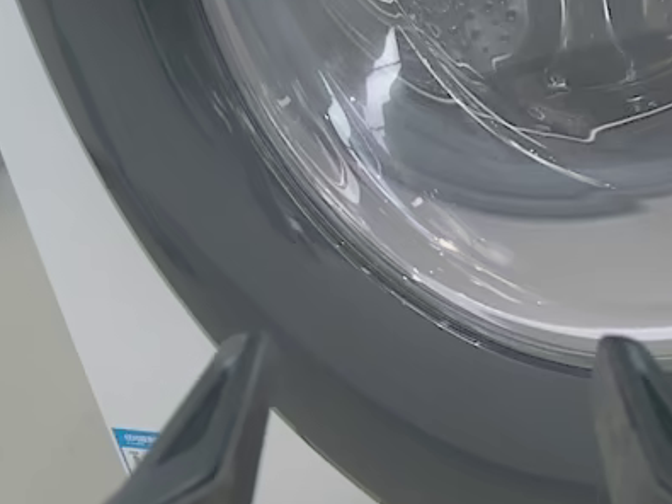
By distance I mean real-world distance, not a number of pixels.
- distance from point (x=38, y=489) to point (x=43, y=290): 31.0 cm.
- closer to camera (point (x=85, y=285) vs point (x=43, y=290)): Point (x=85, y=285).
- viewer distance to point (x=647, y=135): 35.0 cm.
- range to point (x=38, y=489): 72.0 cm.
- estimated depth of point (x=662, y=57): 34.5 cm.
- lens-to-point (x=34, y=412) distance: 79.9 cm.
